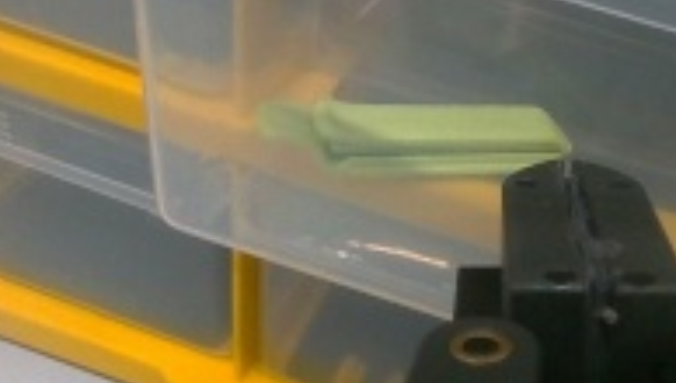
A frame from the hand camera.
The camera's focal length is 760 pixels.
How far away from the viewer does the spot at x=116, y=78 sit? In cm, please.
18.5 cm.
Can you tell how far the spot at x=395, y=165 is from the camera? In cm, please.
15.0 cm.
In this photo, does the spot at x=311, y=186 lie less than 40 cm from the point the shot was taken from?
Yes.
